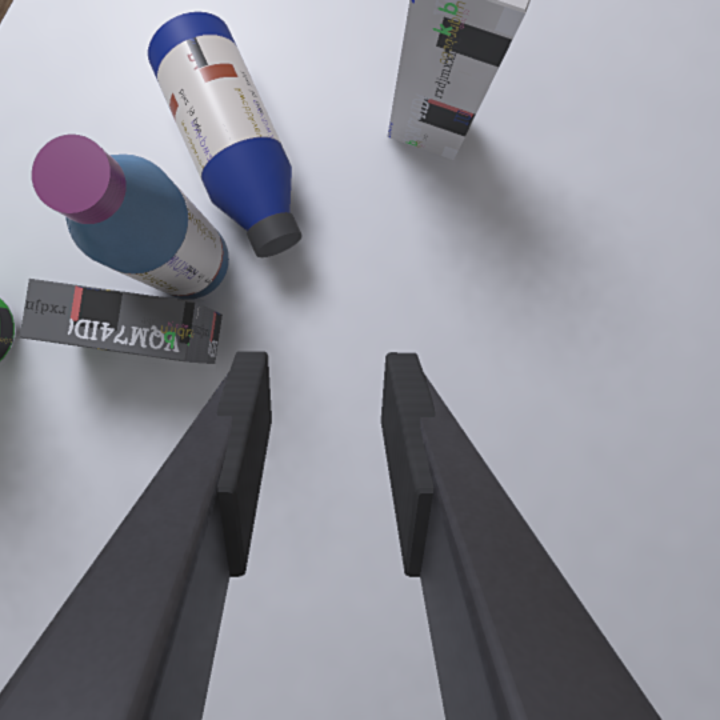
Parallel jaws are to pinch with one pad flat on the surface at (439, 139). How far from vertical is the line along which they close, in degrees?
90
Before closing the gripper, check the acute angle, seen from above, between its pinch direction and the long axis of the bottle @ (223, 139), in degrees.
65
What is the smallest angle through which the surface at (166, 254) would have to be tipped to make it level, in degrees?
89
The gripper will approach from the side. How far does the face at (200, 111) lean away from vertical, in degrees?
71
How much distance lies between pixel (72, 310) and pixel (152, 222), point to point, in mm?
84
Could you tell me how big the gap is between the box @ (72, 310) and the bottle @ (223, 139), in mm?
41
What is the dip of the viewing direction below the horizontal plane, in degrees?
88
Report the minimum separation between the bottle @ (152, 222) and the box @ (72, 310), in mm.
6
